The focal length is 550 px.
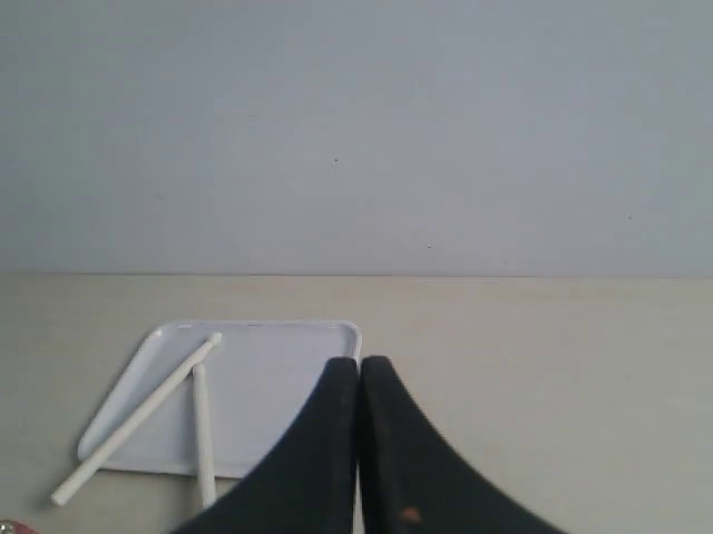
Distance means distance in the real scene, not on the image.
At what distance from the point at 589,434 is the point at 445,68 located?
35.7 centimetres

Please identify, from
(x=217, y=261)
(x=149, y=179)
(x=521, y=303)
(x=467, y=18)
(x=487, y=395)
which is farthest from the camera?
(x=217, y=261)

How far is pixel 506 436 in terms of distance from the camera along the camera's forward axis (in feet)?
1.614

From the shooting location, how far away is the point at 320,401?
9.4 cm

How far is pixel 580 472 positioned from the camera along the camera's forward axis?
0.454 meters

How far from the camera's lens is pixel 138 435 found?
1.833 ft

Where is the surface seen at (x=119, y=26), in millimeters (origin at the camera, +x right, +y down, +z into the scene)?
(-242, -226, 571)

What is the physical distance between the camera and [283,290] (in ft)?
2.346

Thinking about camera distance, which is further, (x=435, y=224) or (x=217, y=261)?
(x=217, y=261)

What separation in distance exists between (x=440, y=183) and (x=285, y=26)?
0.227 meters

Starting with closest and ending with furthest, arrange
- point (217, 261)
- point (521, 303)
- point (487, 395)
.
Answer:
point (487, 395), point (521, 303), point (217, 261)

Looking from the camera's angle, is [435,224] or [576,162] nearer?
[576,162]

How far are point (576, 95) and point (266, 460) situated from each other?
1.708 ft

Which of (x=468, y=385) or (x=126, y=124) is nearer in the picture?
(x=468, y=385)

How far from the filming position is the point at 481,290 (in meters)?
0.652

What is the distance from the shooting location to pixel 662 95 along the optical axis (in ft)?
1.645

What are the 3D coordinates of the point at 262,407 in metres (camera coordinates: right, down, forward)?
(-0.094, 0.165, 0.560)

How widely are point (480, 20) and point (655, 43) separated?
0.150 m

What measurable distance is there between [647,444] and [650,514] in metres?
0.063

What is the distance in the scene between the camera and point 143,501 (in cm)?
50.0

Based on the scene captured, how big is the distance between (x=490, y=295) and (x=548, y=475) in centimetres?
22.9

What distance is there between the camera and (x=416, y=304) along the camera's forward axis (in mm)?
653

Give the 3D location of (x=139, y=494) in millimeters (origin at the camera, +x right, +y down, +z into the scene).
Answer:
(-196, 228, 506)
